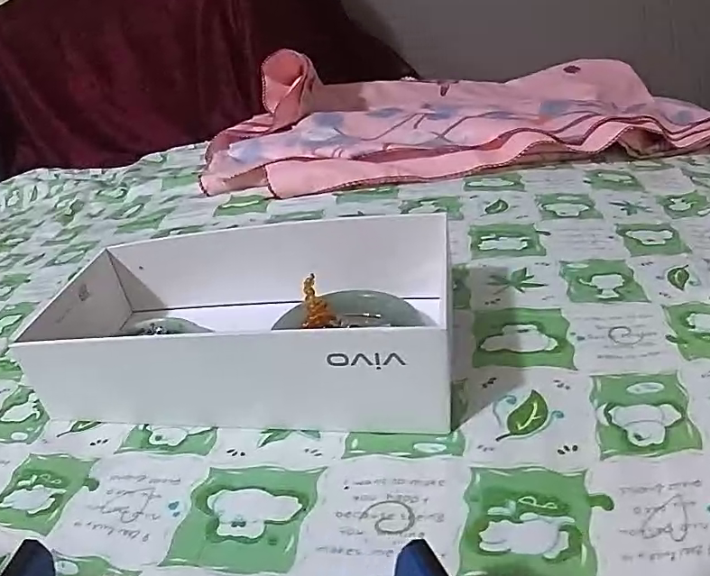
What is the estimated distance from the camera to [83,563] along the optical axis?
0.506 feet

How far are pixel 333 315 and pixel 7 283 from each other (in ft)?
1.033

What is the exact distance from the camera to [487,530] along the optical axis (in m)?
0.154

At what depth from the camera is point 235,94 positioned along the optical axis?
0.601 m

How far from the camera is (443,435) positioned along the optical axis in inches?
7.57

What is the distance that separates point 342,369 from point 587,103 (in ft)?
1.519

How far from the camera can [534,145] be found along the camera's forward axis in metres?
0.414

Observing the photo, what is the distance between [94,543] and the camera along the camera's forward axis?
0.162m

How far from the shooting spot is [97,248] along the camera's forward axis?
16.26 inches

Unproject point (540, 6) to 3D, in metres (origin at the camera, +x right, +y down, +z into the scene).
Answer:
(0.279, -0.402, 0.684)

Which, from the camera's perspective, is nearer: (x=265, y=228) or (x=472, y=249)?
(x=265, y=228)

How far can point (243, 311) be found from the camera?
11.22 inches

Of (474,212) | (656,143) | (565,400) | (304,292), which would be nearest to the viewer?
(565,400)

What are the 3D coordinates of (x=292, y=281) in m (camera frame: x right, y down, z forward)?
(-0.031, -0.003, 0.277)

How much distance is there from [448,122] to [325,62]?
11.03 inches

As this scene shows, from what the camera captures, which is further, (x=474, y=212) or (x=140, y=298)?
(x=474, y=212)

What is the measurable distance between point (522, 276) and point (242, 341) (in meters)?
0.160

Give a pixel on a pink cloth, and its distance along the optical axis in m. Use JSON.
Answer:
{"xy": [455, 134], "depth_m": 0.454}
